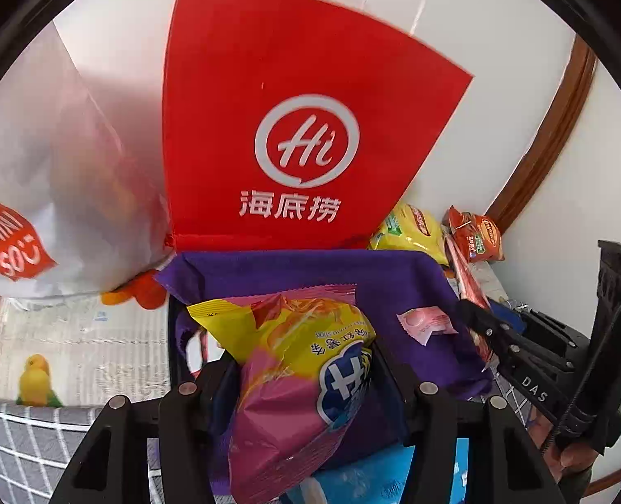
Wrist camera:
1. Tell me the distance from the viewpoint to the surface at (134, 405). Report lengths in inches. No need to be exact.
2 in
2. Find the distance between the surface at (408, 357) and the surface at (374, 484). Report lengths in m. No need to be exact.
0.16 m
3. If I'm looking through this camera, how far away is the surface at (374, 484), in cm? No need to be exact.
11 cm
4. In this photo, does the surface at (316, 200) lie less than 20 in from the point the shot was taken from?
yes
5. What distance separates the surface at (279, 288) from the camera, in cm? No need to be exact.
27 cm
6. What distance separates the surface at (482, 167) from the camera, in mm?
424 mm
